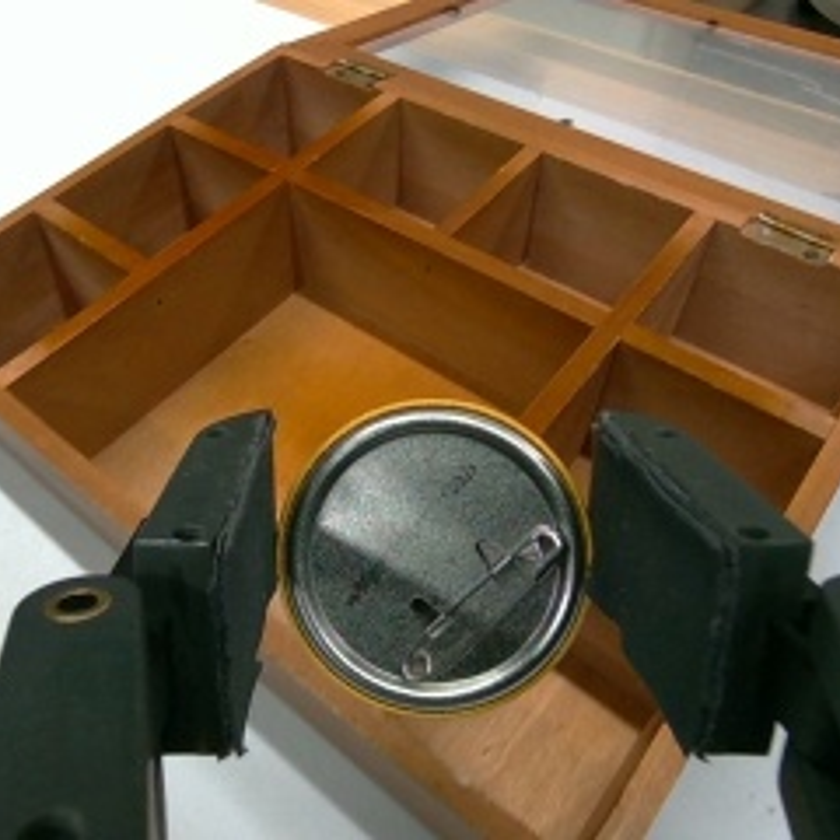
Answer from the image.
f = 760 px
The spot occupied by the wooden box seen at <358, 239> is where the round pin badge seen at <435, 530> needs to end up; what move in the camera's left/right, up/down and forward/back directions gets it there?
Left: 1.1 cm, up: 7.4 cm, forward: 16.5 cm
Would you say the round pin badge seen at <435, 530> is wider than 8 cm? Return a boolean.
False
